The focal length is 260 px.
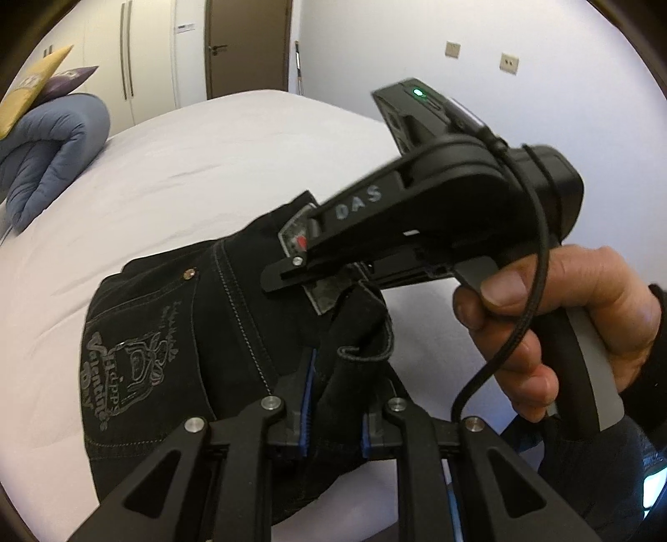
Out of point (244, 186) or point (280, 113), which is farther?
point (280, 113)

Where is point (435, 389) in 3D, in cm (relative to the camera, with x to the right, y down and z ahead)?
(7.6, 7.7, 16.5)

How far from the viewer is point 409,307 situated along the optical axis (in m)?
0.21

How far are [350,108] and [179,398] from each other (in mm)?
2270

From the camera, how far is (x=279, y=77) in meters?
2.02

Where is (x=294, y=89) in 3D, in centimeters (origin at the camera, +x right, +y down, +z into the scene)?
(-40.4, -214.0, 217.3)

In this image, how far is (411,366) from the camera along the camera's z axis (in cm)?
17.7

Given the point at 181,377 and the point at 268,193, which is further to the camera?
the point at 268,193

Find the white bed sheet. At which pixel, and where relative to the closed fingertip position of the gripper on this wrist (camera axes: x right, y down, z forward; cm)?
(175, 175), offset (-27.8, -22.9, 23.4)

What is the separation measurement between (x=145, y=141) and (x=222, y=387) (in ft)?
2.72

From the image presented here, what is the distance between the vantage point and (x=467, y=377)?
171 mm

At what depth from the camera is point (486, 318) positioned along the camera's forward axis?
0.09 m

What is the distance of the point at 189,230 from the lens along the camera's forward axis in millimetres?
271

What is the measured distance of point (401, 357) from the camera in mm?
182

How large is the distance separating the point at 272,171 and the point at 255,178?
0.093 feet

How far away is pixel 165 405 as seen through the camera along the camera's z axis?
12.6 cm

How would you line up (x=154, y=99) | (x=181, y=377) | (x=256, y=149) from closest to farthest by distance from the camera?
1. (x=181, y=377)
2. (x=256, y=149)
3. (x=154, y=99)

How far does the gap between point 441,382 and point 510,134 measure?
51.34 inches
